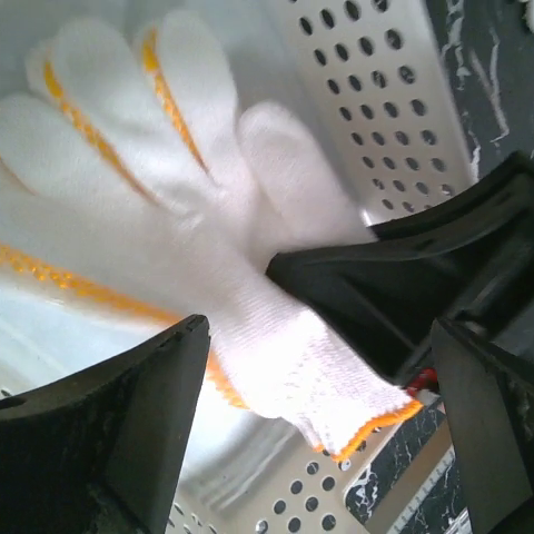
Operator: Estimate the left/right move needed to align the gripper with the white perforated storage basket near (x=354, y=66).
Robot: 1.4 cm to the right
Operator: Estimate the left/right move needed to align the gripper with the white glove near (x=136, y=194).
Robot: 7.6 cm to the left
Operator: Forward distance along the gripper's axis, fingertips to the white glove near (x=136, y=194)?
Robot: 5.6 cm
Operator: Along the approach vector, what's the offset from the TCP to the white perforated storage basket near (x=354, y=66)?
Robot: 11.5 cm
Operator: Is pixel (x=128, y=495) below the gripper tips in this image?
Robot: yes
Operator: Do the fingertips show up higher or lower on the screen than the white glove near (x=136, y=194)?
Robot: lower
